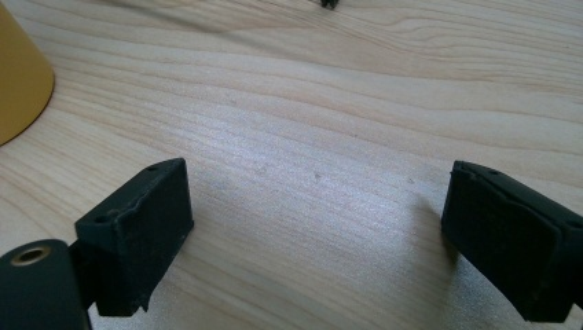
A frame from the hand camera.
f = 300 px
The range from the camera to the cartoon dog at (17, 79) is 11 centimetres.
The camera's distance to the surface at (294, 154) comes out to 11 centimetres.
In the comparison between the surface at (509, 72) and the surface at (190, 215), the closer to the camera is the surface at (190, 215).
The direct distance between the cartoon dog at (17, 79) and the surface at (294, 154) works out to 10 centimetres.
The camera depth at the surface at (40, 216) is 10 centimetres.
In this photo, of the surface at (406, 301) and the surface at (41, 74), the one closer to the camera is the surface at (406, 301).
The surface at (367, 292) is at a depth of 9 centimetres.
